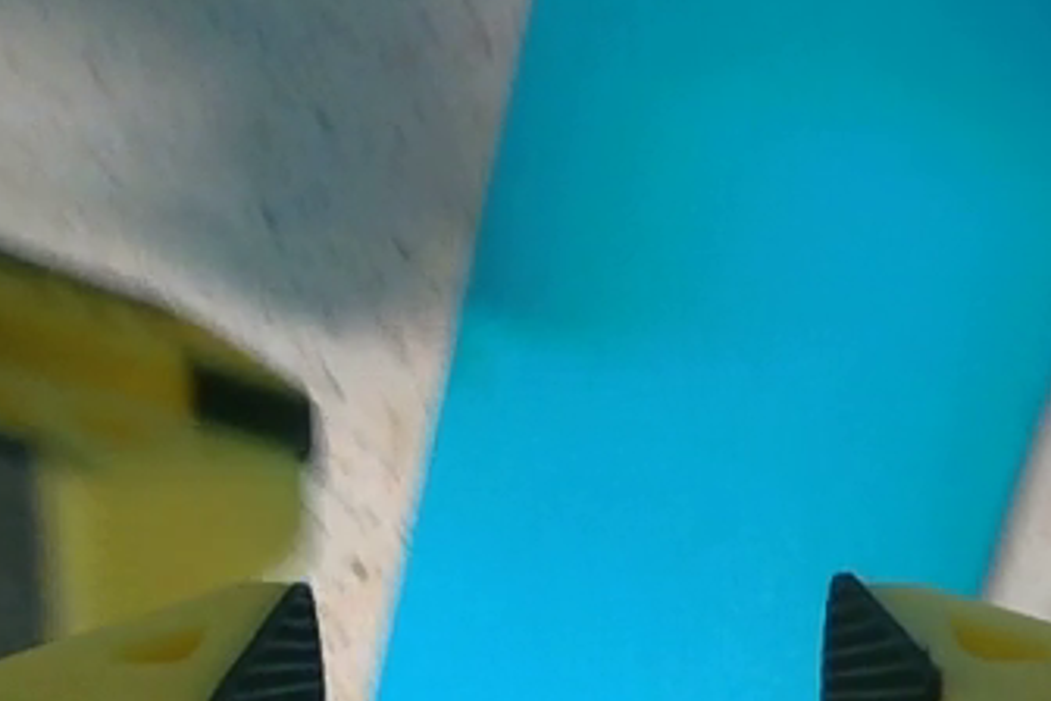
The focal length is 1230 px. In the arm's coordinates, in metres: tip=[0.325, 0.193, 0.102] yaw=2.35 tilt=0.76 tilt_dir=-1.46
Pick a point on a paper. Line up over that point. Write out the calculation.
Paper: at (799, 364)
Going straight down, the gripper lands at: (983, 426)
Gap right in the image: about -0.028 m
Gap up in the image: about 0.006 m
Image right, in the arm's axes = (cos(yaw), sin(yaw)) = (cos(2.35), sin(2.35)) = (-0.703, 0.711)
Image up, in the arm's axes = (-sin(yaw), cos(yaw)) = (-0.711, -0.703)
Move = gap right * image right + gap up * image up = -0.028 * (-0.703, 0.711) + 0.006 * (-0.711, -0.703) = (0.015, -0.024) m
New position = tip + move = (0.325, 0.193) + (0.015, -0.024) = (0.340, 0.169) m
Distance to move = sqrt(0.015^2 + (-0.024)^2) = 0.028 m
Lined up to begin with (within 0.02 m)? 0.028 >= 0.02, so no
